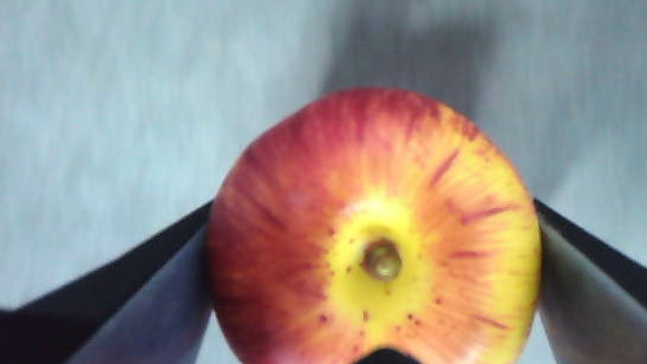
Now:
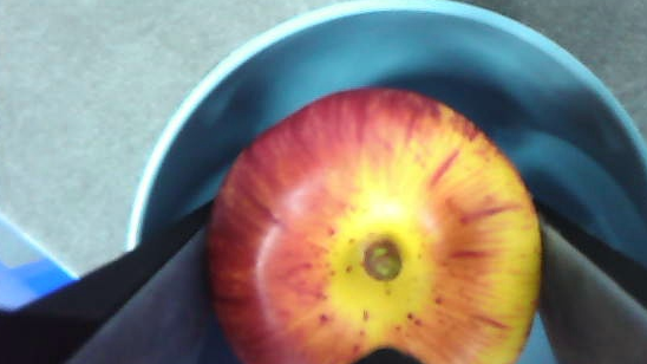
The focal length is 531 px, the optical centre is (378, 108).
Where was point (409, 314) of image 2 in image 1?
moved
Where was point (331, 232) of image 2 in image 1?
moved
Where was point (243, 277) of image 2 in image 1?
moved
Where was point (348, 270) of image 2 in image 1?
moved
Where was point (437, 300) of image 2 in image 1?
moved
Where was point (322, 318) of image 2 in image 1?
moved
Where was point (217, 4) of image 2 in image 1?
out of view
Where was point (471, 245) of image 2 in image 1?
moved
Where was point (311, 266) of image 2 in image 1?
moved
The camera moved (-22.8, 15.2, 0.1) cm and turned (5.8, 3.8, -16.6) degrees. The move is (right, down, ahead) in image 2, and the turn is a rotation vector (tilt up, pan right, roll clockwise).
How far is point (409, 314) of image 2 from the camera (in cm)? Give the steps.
Match in image 1: it moved, so can't triangulate
Depth ≈ 9.4 cm
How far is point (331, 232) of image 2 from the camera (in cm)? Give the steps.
Match in image 1: it moved, so can't triangulate
Depth ≈ 9.5 cm
